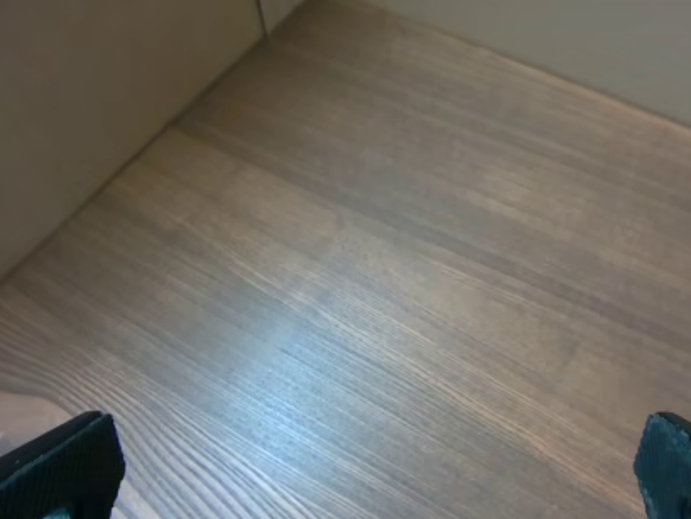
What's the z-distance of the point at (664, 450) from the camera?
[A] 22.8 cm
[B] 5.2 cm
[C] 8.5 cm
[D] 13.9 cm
C
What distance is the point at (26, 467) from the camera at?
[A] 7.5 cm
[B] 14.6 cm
A
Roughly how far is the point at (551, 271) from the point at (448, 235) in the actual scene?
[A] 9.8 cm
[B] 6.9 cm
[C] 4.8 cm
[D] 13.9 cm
A
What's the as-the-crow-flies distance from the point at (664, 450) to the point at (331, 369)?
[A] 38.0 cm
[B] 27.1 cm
A
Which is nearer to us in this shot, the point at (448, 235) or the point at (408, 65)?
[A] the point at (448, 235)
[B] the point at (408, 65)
A
